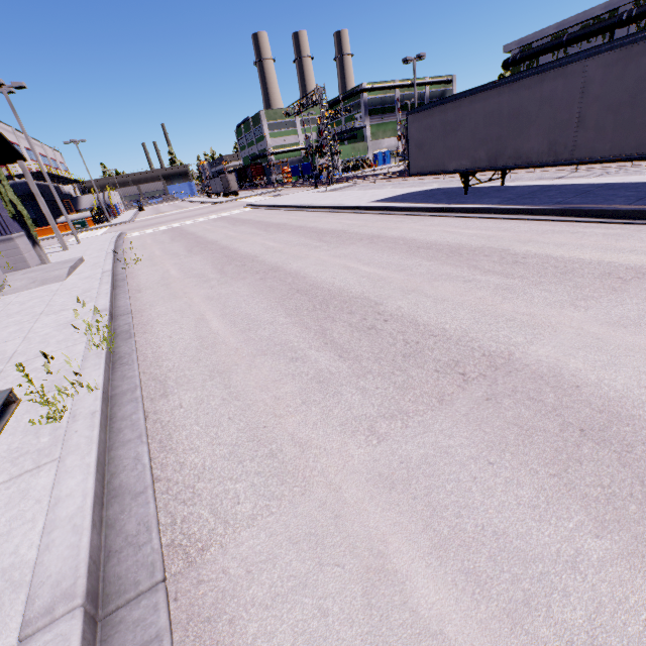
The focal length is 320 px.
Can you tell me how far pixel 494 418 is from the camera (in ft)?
10.2

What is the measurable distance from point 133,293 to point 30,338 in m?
3.18

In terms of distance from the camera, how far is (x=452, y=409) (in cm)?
330

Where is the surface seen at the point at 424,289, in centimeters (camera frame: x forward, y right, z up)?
(618, 194, 65)

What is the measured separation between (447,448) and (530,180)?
19.0m

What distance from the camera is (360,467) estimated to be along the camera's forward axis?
9.38 ft

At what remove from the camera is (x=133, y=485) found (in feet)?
9.93

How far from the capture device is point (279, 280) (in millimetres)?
8289

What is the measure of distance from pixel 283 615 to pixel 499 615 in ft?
4.16

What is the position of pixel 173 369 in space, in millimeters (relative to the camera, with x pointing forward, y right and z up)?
(5016, -2328, -729)

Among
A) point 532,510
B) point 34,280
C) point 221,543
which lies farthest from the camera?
point 34,280

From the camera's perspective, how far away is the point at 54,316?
7.83 meters

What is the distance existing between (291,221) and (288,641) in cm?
1731

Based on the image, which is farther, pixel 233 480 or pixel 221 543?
pixel 233 480

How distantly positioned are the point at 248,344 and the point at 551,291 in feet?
16.4

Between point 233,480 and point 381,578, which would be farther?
point 233,480

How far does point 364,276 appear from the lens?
745 cm

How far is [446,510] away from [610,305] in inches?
163

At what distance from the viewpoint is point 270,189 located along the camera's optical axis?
2186 inches

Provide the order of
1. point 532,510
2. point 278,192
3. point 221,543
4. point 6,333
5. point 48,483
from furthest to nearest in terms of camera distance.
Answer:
point 278,192 > point 6,333 > point 48,483 > point 221,543 > point 532,510

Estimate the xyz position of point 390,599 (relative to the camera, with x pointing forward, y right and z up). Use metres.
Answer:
(1.98, 0.41, -1.70)

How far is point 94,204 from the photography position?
224 ft

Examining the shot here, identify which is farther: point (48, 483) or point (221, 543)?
point (48, 483)
